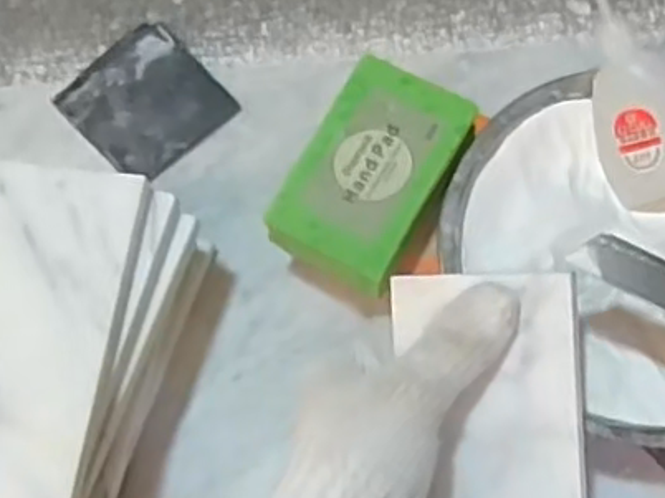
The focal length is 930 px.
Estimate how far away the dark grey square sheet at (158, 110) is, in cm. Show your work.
Opposite edges: (96, 150), (197, 58)
Real span ≈ 7.0 cm
Apparent span = √((197 - 96)² + (150 - 58)²) = 137 px
Depth = focal length · real span / apparent span = 930 · 7.0 / 137 = 47.5 cm
